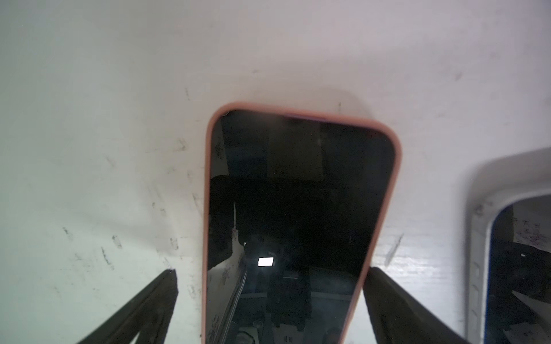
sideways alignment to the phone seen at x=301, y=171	right: 1.1 centimetres
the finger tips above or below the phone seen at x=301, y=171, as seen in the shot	below
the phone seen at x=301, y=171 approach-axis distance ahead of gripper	0.5 centimetres
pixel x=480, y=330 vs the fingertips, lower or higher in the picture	lower
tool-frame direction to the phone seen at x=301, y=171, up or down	up
